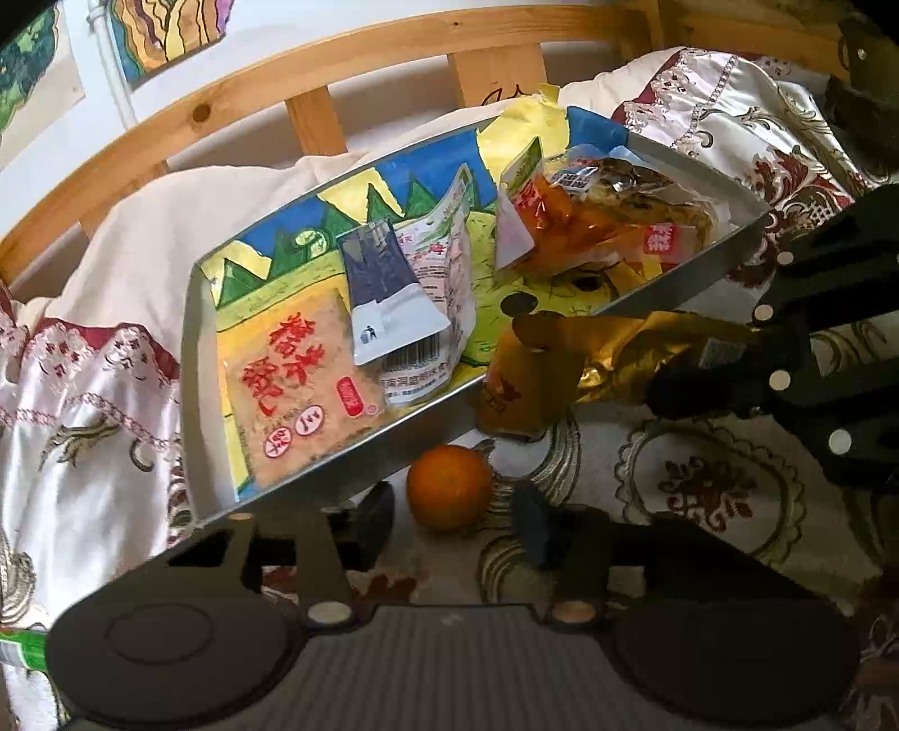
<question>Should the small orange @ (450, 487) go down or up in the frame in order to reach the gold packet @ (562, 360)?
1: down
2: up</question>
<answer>2</answer>
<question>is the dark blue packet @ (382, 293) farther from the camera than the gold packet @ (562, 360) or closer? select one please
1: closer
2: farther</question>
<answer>2</answer>
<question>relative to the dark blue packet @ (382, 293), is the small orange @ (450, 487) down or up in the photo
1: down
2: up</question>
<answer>1</answer>
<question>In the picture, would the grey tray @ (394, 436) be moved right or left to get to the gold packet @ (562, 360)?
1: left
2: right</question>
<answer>2</answer>
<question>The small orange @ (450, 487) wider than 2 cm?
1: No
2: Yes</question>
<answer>2</answer>
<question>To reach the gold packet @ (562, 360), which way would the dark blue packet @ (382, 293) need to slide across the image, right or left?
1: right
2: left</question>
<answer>1</answer>
